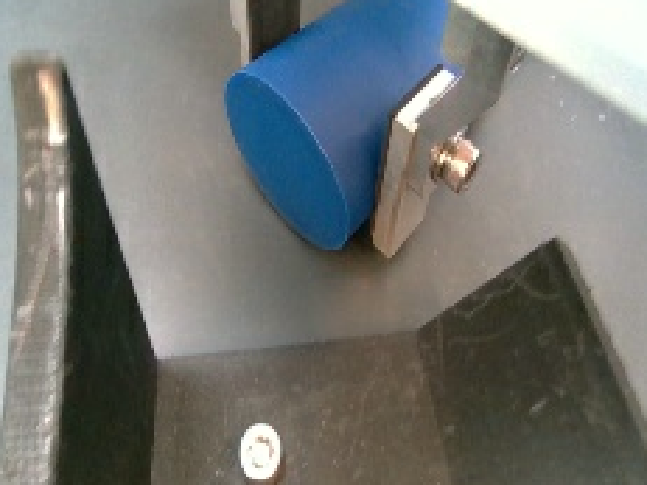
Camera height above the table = 4.4 inches
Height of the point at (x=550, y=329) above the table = 1.2 inches
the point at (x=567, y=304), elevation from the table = 1.4 inches
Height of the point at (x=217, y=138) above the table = 0.0 inches
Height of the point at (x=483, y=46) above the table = 2.2 inches
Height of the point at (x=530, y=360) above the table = 1.0 inches
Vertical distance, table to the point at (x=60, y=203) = 2.6 inches
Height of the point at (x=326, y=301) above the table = 0.0 inches
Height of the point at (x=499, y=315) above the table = 1.0 inches
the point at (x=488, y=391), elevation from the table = 0.7 inches
